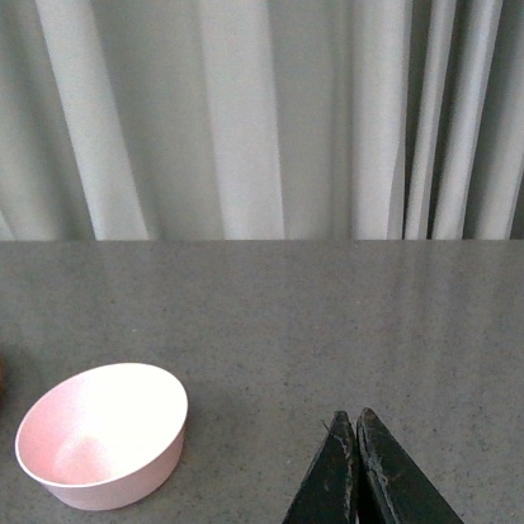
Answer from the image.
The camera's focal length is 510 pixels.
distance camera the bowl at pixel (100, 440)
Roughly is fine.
It's roughly 40 cm from the lens.

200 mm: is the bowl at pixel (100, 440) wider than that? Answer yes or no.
no

